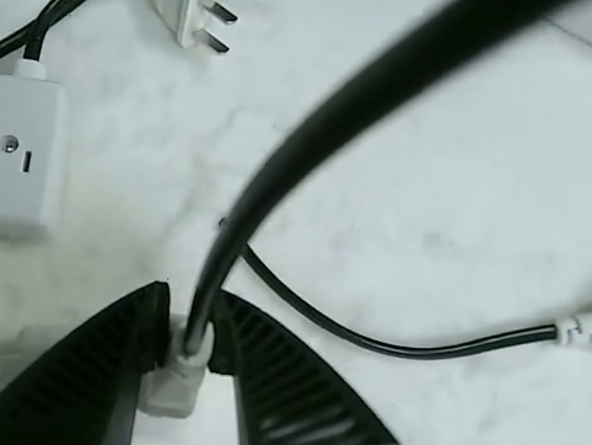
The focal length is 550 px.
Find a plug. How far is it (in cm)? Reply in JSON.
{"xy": [11, 170], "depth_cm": 16.8}
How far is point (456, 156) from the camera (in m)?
0.212
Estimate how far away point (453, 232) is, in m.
0.201
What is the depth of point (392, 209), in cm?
20.1
